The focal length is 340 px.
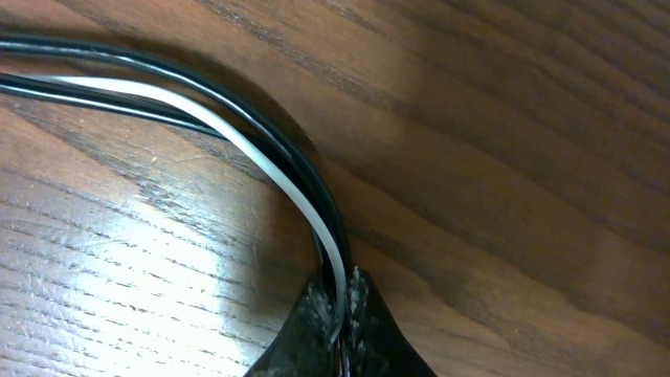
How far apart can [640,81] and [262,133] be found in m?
0.109

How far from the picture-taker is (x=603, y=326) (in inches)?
4.28

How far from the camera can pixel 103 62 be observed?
0.277 feet

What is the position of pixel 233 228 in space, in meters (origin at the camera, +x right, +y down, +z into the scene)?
(-0.027, 0.012, 0.094)

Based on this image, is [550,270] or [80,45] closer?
[80,45]

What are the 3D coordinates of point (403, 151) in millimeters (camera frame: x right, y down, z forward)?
(20, -10, 94)

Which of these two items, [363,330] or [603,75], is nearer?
[363,330]

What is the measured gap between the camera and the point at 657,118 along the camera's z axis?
10.0 centimetres

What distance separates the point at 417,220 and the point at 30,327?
0.111m

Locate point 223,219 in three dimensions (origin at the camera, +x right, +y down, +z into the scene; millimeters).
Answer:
(-30, 9, 93)

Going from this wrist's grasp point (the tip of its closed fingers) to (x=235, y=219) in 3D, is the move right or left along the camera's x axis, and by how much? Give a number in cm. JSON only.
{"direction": "left", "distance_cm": 2.6}

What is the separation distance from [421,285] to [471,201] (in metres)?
0.029

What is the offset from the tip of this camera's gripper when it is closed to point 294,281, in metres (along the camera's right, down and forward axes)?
(-0.011, -0.008, 0.003)

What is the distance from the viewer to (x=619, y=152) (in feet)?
0.328

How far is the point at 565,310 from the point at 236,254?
0.104 metres

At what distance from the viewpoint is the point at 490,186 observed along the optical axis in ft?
0.321

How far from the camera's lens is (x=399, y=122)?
0.305 feet

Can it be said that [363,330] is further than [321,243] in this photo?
No

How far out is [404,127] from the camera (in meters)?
0.093

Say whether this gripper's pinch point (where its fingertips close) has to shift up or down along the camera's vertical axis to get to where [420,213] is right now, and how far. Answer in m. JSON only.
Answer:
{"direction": "up", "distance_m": 0.027}

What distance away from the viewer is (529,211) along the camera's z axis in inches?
3.94

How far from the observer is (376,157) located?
94 millimetres

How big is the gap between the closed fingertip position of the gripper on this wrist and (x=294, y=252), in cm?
1.9

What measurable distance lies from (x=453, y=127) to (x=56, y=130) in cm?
10.5

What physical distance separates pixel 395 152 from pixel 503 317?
6.3cm
